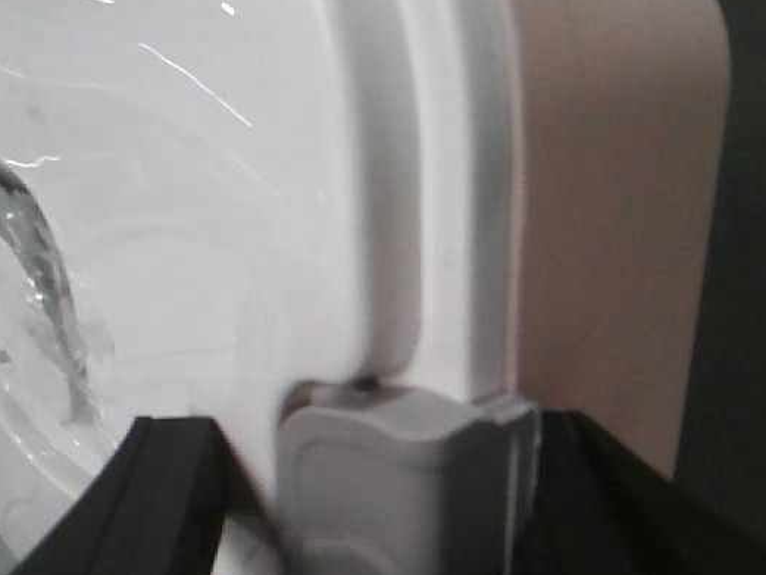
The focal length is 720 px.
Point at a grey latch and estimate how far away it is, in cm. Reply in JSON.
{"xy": [406, 491], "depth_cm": 8.1}
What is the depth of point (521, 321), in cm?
9.1
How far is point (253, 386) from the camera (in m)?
0.104
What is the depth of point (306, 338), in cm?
9.3
